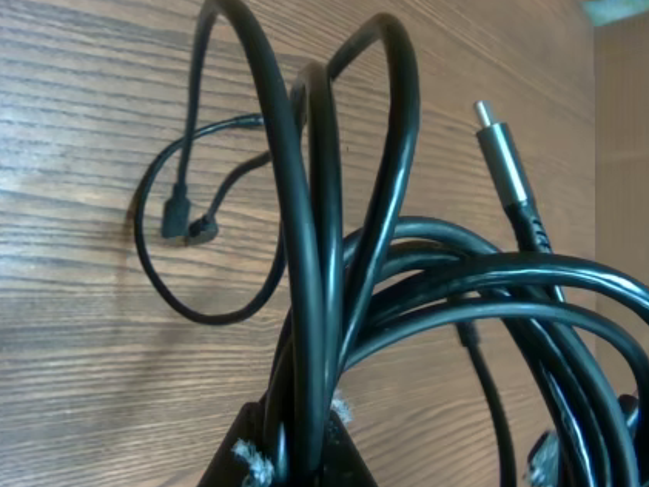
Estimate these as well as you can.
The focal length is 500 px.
What depth does the camera see the surface at column 296, row 8 at? [mm] Roughly is fine. Just the number.
370

What depth does the camera see the surface at column 400, row 65 at? [mm] Roughly is fine. Just the number.
91

What depth does the camera see the surface at column 167, row 54 at? [mm] Roughly is fine. Just the number.
296

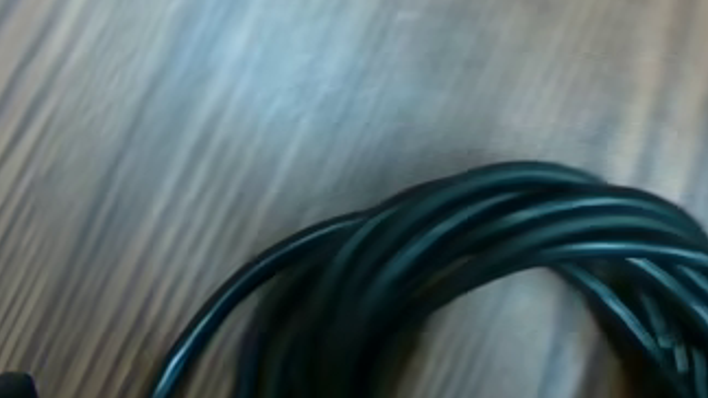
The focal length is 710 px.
What depth does the camera see the surface at column 678, row 276 at? [mm] Roughly is fine. Just the number.
135

What depth does the camera see the surface at column 455, row 331 at? [mm] Roughly is fine. Just the number.
153

What depth does the camera see the surface at column 344, row 119 at? [mm] Roughly is fine. Just the number.
152

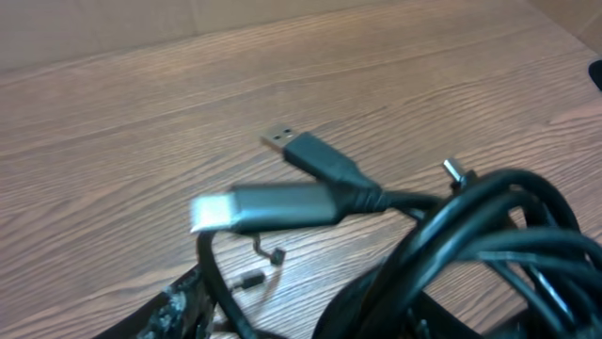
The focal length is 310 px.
What depth does the camera see the surface at column 413, row 37 at? [mm] Roughly is fine. Just the number.
585

What depth does the camera see the surface at column 416, row 258 at? [mm] Roughly is fine. Just the number.
76

What depth does the camera see the surface at column 567, row 91 at? [mm] Roughly is fine. Just the number.
544

